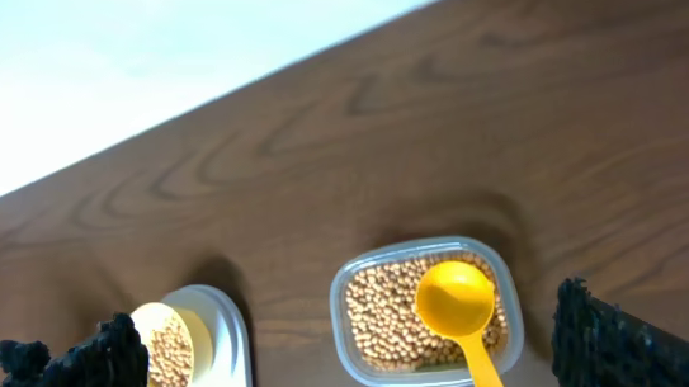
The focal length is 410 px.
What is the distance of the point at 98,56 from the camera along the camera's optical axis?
0.46m

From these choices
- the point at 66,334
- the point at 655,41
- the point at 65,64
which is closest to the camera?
the point at 655,41

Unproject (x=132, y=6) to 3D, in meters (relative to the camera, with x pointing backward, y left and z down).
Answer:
(-0.406, 0.214, -0.188)

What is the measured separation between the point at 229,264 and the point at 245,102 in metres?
0.22

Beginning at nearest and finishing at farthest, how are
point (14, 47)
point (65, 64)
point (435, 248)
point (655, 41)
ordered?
point (435, 248)
point (655, 41)
point (14, 47)
point (65, 64)

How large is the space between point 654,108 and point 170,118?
1.988ft

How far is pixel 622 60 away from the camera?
40.1cm

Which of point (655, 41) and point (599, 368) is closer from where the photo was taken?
point (599, 368)

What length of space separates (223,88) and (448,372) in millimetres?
456

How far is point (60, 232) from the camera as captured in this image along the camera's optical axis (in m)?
0.69

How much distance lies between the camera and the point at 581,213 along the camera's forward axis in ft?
1.26

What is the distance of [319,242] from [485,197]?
0.632 ft

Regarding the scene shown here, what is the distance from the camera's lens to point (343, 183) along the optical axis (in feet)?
1.60

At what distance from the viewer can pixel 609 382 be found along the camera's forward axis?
70mm

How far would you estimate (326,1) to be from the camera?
456 mm

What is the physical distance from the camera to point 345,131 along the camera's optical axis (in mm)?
500

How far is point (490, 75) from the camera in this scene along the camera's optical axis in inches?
17.68

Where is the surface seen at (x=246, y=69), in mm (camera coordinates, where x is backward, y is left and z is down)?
(-544, 130, -166)

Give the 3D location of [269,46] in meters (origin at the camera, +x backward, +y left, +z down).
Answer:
(-0.510, 0.093, -0.184)

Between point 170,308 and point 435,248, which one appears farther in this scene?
point 170,308

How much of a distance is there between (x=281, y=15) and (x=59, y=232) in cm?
55.3

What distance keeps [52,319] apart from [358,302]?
57.4cm

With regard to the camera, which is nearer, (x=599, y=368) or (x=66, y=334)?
(x=599, y=368)
